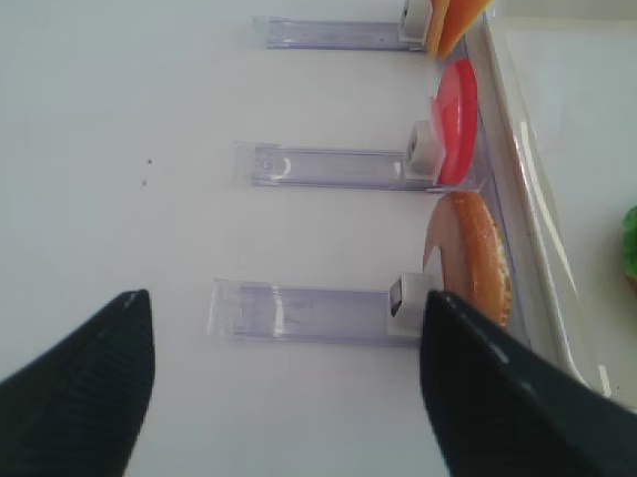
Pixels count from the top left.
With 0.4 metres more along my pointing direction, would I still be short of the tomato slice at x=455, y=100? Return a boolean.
false

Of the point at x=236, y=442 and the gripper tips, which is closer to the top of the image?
the gripper tips

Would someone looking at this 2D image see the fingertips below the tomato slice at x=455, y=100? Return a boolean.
true

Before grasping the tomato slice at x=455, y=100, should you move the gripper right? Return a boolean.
true

